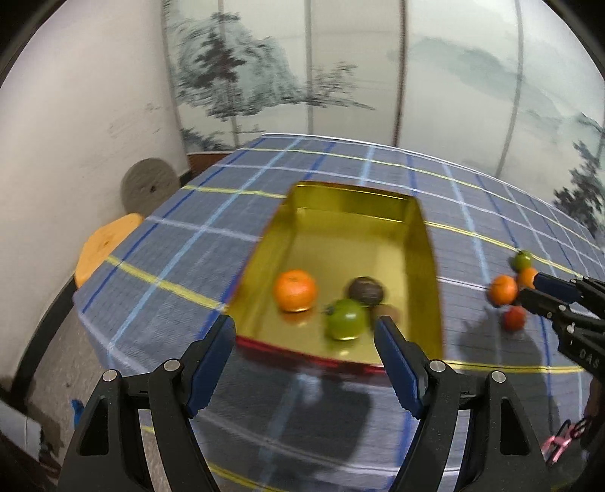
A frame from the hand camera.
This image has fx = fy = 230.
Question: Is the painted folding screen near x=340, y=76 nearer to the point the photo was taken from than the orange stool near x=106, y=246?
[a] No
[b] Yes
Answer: a

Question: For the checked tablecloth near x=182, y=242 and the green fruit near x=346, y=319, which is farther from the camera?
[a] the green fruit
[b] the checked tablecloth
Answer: b

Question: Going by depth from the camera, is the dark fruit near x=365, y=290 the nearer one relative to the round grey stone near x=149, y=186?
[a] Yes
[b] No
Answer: a

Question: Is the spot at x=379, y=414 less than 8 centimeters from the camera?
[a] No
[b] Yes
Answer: a

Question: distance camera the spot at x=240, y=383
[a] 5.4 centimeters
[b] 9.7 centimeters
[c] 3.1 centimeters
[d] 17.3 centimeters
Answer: d

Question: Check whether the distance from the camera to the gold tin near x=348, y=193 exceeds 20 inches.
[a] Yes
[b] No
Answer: b

